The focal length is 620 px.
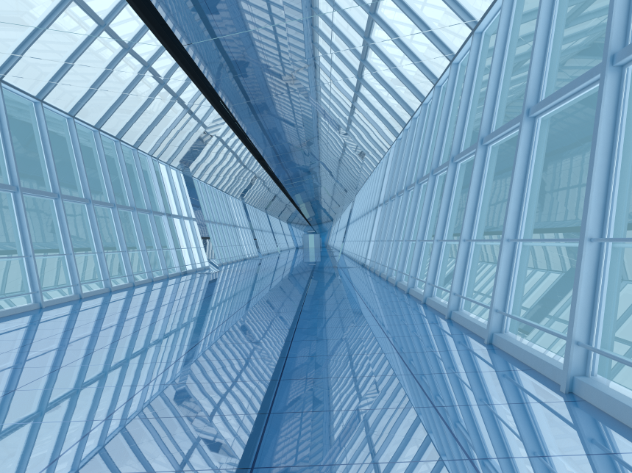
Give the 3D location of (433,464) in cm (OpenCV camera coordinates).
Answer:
(54, 99, 326)

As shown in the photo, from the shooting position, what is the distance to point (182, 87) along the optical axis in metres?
10.4

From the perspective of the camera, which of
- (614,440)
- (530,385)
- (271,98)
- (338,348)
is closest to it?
(614,440)

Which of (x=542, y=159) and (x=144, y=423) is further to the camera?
(x=542, y=159)

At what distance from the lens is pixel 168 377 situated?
5.50m

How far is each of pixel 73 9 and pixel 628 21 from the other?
582 centimetres

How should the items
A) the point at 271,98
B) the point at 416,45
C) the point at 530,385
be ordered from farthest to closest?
the point at 271,98 → the point at 416,45 → the point at 530,385

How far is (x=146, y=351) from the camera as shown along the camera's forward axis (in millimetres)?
6881

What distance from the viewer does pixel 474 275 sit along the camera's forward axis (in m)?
20.3

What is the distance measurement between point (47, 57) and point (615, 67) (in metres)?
8.57

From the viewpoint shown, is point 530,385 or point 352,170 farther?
point 352,170

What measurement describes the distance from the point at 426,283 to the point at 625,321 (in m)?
23.1

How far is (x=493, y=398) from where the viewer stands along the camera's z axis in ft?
14.5

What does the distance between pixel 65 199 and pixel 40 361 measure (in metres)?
9.27

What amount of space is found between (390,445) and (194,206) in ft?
74.7

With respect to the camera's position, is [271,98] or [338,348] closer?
[338,348]

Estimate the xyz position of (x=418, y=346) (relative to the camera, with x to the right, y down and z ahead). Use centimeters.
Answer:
(98, 99, 650)

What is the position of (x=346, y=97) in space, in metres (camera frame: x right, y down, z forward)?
(0.67, -2.99, 13.52)

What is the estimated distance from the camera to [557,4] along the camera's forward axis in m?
51.7

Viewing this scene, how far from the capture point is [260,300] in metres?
12.3

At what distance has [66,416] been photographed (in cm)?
443

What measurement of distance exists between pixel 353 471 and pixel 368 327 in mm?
4805

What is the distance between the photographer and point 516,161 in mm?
6462
